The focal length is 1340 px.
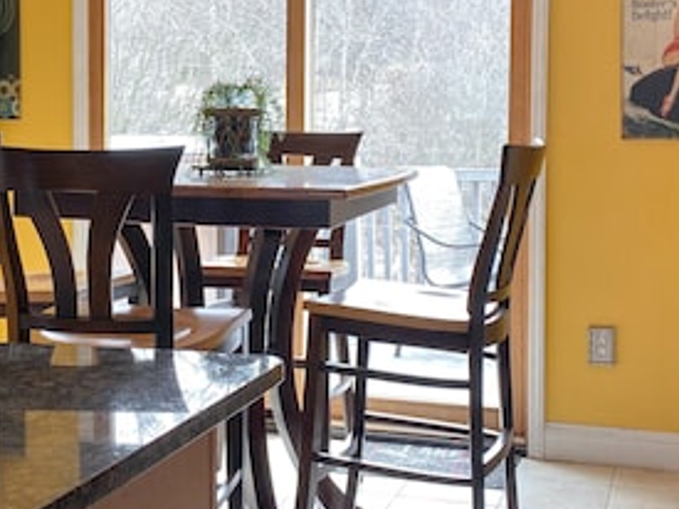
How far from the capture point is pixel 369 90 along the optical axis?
16.7ft

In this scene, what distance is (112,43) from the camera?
5.24m

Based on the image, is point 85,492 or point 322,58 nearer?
point 85,492

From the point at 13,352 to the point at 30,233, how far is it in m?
3.85

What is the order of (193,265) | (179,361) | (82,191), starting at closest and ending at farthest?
(179,361) → (82,191) → (193,265)

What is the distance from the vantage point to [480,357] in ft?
10.3

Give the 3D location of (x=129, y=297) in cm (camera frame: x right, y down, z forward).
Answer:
(-58, 12, 371)

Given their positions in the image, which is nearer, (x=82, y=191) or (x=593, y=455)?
(x=82, y=191)

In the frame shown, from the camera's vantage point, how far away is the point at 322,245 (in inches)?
169

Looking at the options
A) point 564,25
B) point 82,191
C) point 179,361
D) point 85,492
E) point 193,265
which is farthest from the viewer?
point 564,25

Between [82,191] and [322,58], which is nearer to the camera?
[82,191]

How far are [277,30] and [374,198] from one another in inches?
81.4

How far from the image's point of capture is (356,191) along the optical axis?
2.97 m

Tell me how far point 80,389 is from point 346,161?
3.06 m

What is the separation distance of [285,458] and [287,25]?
63.9 inches

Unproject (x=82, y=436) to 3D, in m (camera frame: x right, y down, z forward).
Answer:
(-0.21, 0.15, 1.10)

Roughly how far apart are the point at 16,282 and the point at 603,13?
2.69 m

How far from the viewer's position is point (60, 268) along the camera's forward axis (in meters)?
2.77

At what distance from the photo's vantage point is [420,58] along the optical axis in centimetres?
503

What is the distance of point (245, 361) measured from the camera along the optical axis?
1.47 metres

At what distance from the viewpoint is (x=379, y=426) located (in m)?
4.01

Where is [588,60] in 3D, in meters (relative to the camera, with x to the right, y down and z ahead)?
(0.87, -0.69, 4.79)

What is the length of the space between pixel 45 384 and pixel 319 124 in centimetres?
392
